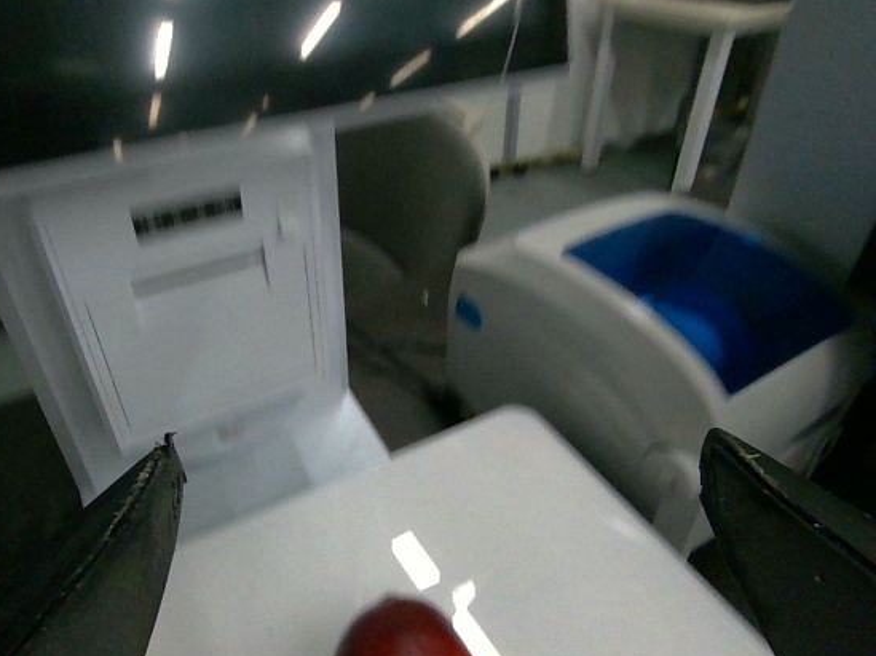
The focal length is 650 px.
| the mango @ <406, 644> approach depth from fingertips | 2.6 in |
